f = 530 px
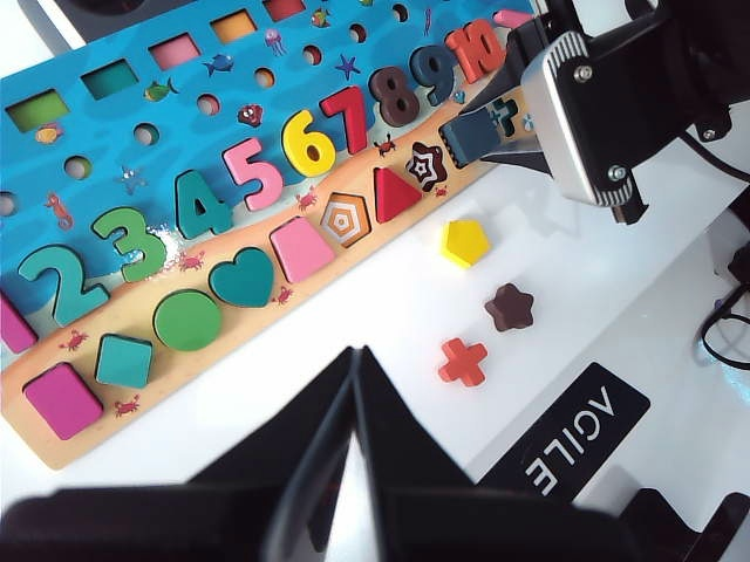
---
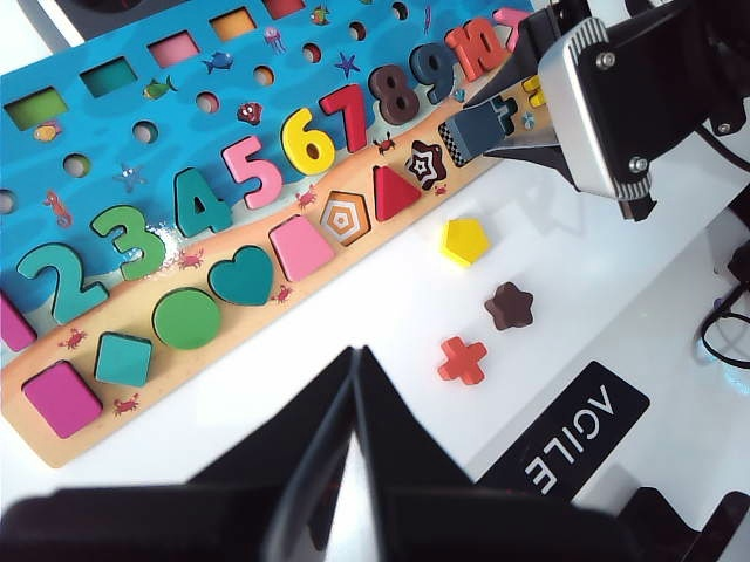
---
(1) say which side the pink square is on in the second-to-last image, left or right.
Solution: left
